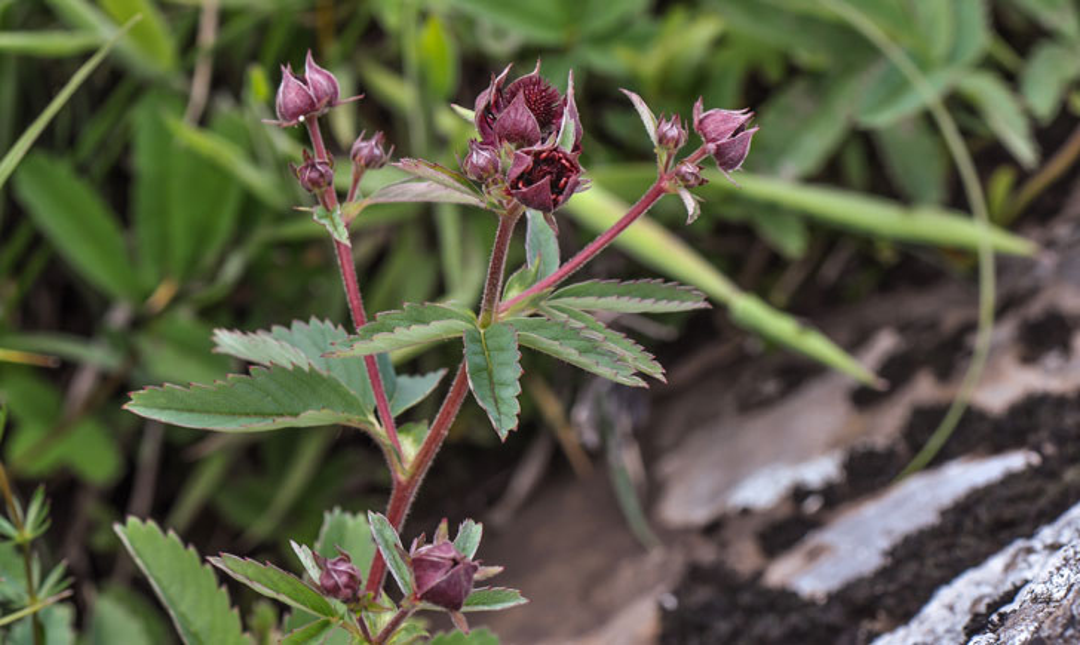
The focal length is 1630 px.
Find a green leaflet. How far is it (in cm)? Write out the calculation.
Pixel: (255, 402)
Edges: (125, 405), (368, 408)
Apparent size = √((368 - 125)² + (408 - 405)²) = 243 px
Actual size ≈ 3.9 cm
Depth = focal length × actual size / apparent size = 1630 × 3.9 / 243 = 26.2 cm
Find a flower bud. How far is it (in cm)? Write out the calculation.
Pixel: (724, 135)
Edges: (699, 98), (742, 162)
Apparent size = √((742 - 699)² + (162 - 98)²) = 77 px
Actual size ≈ 1.2 cm
Depth = focal length × actual size / apparent size = 1630 × 1.2 / 77 = 25.4 cm
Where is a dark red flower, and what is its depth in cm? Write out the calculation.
Pixel: (522, 111)
Edges: (475, 113), (576, 108)
Apparent size = √((576 - 475)² + (113 - 108)²) = 101 px
Actual size ≈ 1.5 cm
Depth = focal length × actual size / apparent size = 1630 × 1.5 / 101 = 24.2 cm
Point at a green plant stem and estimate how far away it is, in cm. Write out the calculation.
Pixel: (353, 298)
Edges: (312, 117), (395, 476)
Apparent size = √((395 - 312)² + (476 - 117)²) = 368 px
Actual size ≈ 6.1 cm
Depth = focal length × actual size / apparent size = 1630 × 6.1 / 368 = 27.0 cm
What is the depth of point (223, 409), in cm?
26.2
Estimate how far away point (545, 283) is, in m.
0.264
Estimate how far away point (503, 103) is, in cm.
25.0
